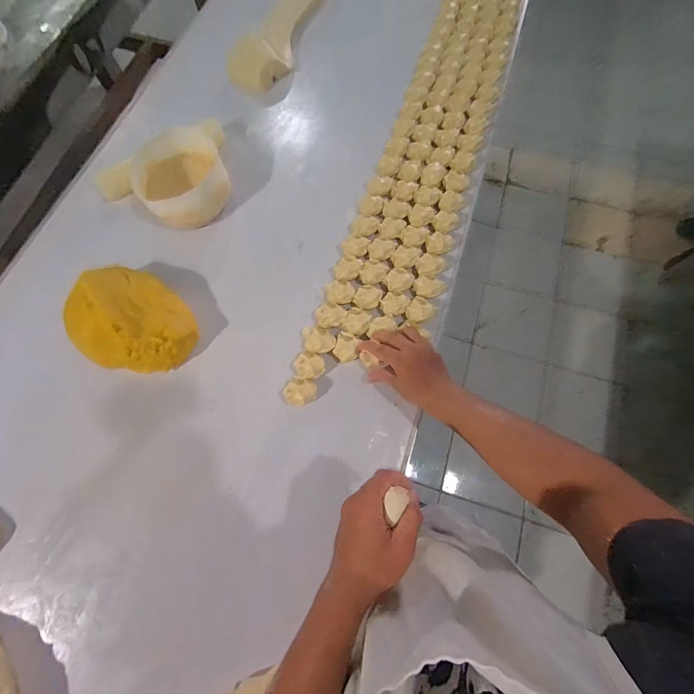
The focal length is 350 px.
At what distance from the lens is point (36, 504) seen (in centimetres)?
52.7

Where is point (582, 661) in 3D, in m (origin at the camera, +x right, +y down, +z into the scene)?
(0.146, 0.195, 0.215)

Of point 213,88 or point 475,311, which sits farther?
point 475,311

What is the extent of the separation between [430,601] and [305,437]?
285 mm

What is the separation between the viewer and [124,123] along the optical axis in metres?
0.77

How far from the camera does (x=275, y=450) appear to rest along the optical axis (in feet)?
1.83

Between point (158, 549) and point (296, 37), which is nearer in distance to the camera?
point (158, 549)

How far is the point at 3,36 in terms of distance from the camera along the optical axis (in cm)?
84.8

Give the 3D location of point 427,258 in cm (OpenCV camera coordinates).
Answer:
(14.6, -16.1, 63.0)

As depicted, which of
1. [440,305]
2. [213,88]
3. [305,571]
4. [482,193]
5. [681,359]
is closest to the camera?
[305,571]

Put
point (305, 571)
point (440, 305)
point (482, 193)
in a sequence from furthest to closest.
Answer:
point (482, 193) > point (440, 305) > point (305, 571)

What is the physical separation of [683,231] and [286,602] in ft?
7.50

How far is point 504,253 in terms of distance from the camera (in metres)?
1.68

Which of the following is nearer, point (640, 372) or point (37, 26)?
point (37, 26)

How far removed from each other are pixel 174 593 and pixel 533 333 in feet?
4.86

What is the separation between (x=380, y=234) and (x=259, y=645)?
68.2cm

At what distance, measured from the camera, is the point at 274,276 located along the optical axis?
26.13 inches

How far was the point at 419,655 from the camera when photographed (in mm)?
288

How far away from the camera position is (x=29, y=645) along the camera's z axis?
0.46 metres

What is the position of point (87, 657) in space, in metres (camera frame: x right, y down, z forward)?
(-0.352, 0.421, 0.470)

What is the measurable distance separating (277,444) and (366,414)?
0.15 m

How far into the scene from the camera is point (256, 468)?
21.72 inches

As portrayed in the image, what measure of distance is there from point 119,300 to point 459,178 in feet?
2.16
